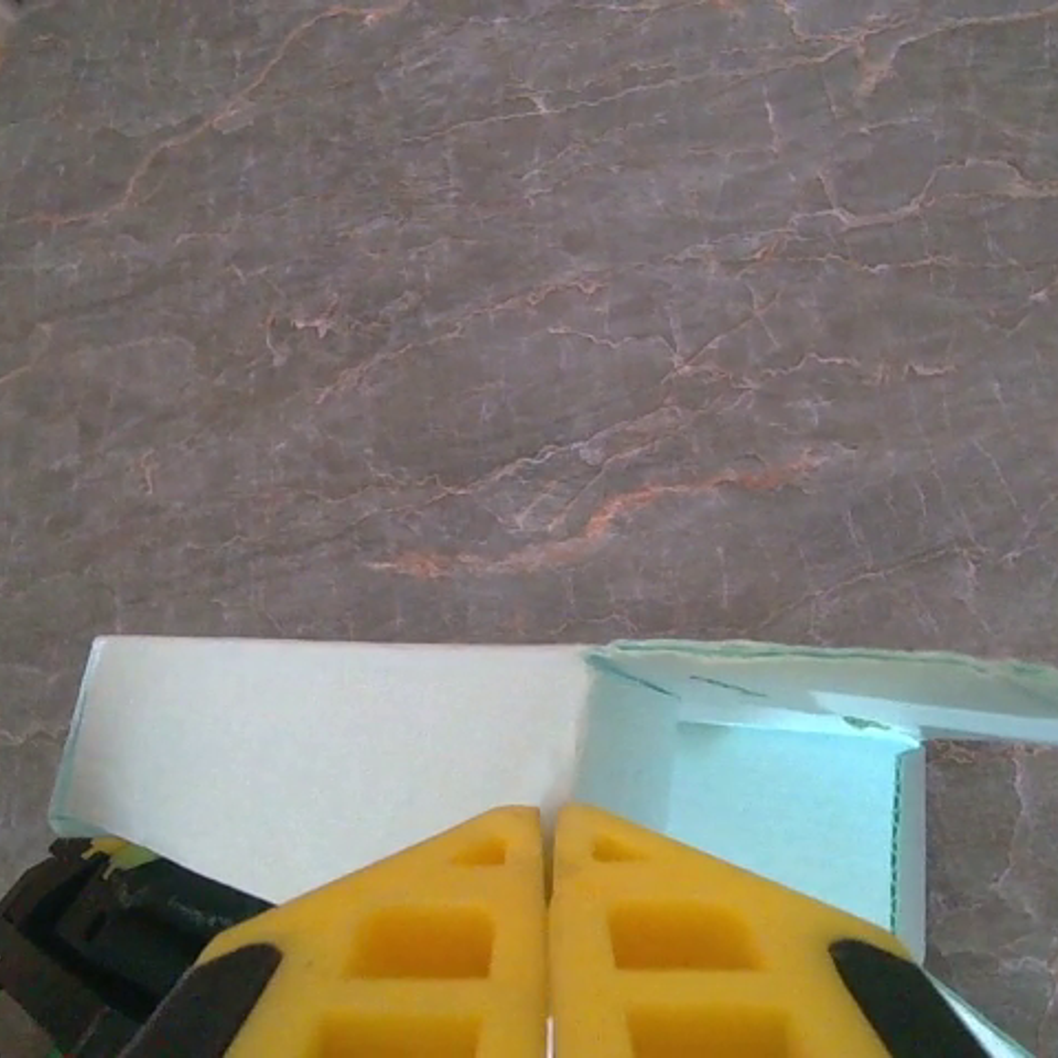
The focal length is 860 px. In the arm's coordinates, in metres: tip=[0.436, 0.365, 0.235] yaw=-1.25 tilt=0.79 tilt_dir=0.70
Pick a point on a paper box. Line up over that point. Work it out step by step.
Paper box: at (278, 765)
Where the gripper would land: (776, 784)
Offset right in the picture ≈ -0.053 m
Offset up in the picture ≈ 0.008 m
Picture right, in the arm's axes = (cos(yaw), sin(yaw)) = (cos(-1.25), sin(-1.25)) = (0.315, -0.949)
Picture up, in the arm's axes = (-sin(yaw), cos(yaw)) = (0.949, 0.315)
Move = offset right × picture right + offset up × picture up = -0.053 × (0.315, -0.949) + 0.008 × (0.949, 0.315) = (-0.009, 0.053) m
New position = tip + move = (0.436, 0.365) + (-0.009, 0.053) = (0.427, 0.418) m
Distance to move = √((-0.009)² + 0.053²) = 0.054 m
Already lined up (within 0.02 m)? 0.054 ≥ 0.02, so no
